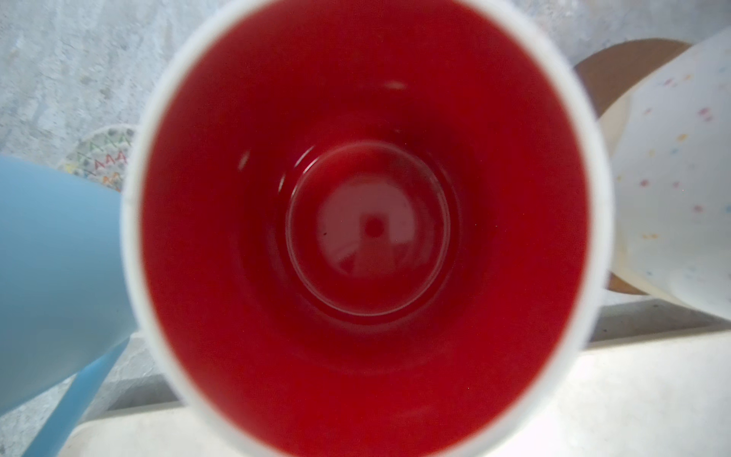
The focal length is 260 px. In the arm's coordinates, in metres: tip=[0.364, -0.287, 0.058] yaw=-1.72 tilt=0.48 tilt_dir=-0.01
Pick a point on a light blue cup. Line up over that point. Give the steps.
Light blue cup: pixel (67, 319)
Spot straight below the gripper: (362, 338)
Gap right in the picture ≈ -0.089 m
Gap up in the picture ≈ 0.026 m
Picture right, in the arm's axes = (cos(yaw), sin(yaw)) = (cos(-1.72), sin(-1.72)) = (-0.149, -0.989)
Picture up, in the arm's axes = (-sin(yaw), cos(yaw)) = (0.989, -0.149)
Move = gap right × picture right + gap up × picture up = -0.089 × (-0.149, -0.989) + 0.026 × (0.989, -0.149) = (0.039, 0.084) m
New position = tip + move = (0.364, -0.287) + (0.039, 0.084) = (0.403, -0.203) m
Distance to move = √(0.039² + 0.084²) = 0.093 m
Lined up to begin with (within 0.02 m)? 0.093 ≥ 0.02, so no
